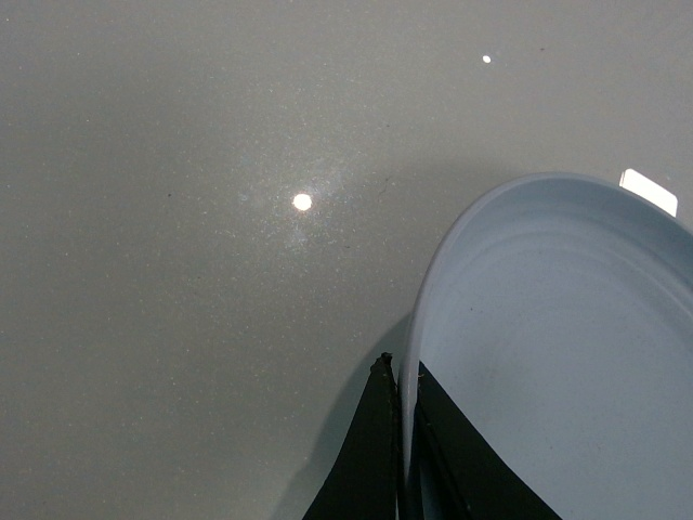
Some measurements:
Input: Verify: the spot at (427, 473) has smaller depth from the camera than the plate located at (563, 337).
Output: yes
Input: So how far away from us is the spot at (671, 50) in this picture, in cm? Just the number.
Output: 26.7
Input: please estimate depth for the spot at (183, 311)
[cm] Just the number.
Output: 13.9
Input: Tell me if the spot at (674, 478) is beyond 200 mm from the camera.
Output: no
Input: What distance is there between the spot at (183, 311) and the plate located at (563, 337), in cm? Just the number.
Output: 12.7
